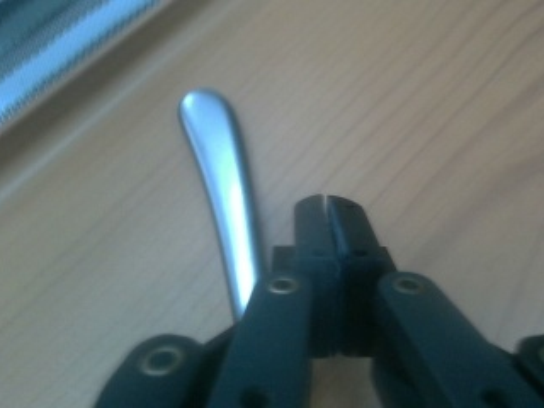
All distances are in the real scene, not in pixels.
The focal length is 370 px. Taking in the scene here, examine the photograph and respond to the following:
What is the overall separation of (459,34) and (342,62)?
0.052 metres

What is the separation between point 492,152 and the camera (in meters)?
0.127

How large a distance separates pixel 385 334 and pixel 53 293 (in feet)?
0.317

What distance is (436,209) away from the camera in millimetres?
120

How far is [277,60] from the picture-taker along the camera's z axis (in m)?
0.140

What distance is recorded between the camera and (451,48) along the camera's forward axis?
14.3 cm

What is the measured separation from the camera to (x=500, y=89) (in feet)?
0.449

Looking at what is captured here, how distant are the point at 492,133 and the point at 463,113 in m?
0.013

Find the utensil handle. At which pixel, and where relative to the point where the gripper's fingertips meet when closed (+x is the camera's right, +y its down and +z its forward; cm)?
(221, 182), offset (-3.1, -1.4, 0.8)

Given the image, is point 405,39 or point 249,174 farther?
point 405,39

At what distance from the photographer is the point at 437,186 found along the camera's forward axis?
12.3 centimetres

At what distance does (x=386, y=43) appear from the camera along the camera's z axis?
0.144 m

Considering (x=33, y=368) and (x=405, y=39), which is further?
(x=405, y=39)

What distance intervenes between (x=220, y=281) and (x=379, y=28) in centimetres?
11.6

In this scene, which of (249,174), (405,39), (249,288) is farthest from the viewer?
(405,39)

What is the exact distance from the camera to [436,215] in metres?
0.119

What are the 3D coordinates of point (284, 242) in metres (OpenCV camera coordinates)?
(0.004, 0.011, 0.111)

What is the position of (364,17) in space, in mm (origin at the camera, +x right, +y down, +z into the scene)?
(38, -76, 148)
